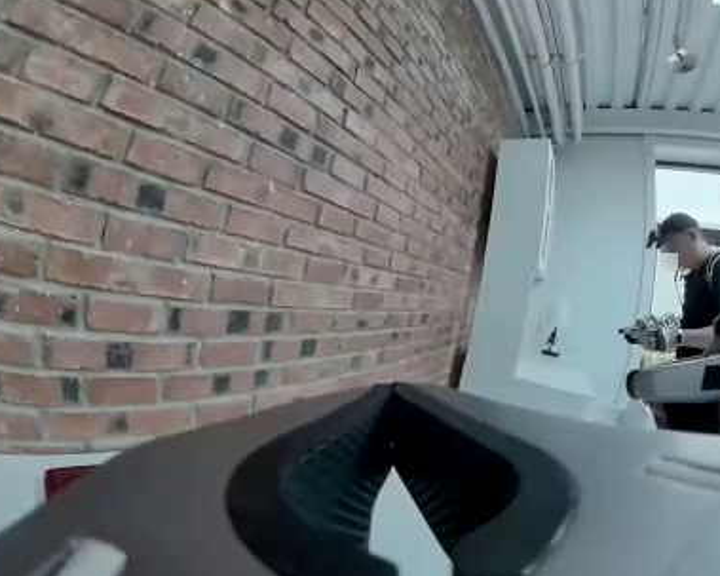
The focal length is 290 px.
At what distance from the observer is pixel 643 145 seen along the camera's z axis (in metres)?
1.60

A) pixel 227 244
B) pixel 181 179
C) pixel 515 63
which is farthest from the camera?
pixel 515 63

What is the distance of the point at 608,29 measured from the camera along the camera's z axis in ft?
3.26

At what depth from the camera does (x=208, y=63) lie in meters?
0.35

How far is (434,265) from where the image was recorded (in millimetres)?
1042

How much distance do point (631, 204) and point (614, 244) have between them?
0.39 m

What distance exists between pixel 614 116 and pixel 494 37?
159.5 centimetres

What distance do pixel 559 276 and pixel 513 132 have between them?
123.5cm

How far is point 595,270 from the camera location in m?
1.87

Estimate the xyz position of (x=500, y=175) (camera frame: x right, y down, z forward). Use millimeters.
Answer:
(701, -554, 1253)

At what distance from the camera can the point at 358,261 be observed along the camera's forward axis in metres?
0.72

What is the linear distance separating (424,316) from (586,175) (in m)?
2.21

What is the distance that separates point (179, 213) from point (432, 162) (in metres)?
0.79

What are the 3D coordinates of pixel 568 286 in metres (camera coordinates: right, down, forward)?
(1.695, 0.027, 1.991)

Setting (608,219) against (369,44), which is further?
(608,219)

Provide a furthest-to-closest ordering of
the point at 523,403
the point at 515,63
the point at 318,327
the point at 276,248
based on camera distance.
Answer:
the point at 515,63 → the point at 523,403 → the point at 318,327 → the point at 276,248

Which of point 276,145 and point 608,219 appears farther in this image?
point 608,219

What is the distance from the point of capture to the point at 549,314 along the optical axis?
5.965 feet

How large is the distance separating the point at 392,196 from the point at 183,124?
547 millimetres

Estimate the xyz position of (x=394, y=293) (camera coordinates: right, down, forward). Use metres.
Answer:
(0.103, 0.018, 0.872)

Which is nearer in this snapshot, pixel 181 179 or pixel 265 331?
pixel 181 179

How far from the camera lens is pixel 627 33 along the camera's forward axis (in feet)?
3.10

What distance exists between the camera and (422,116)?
802 mm
